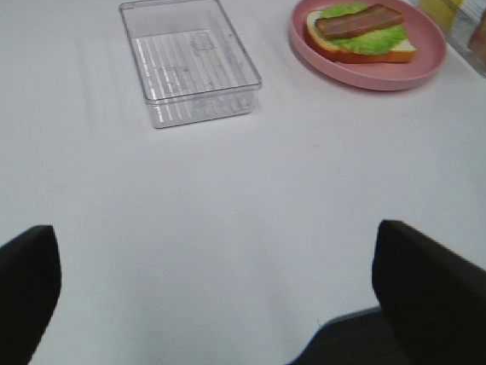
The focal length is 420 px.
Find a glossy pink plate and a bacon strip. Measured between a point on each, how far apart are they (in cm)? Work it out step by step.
Glossy pink plate: pixel (381, 75), depth ≈ 55.2 cm
Bacon strip: pixel (377, 17), depth ≈ 59.2 cm
Offset across the image ≈ 8.7 cm
Depth offset = 59.2 - 55.2 = 4.0 cm
Total distance = √(offset across the image² + depth offset²) = √(8.7² + 4.0²) = 9.6 cm
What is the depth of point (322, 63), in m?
0.537
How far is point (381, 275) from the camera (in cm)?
11.7
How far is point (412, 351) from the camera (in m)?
0.103
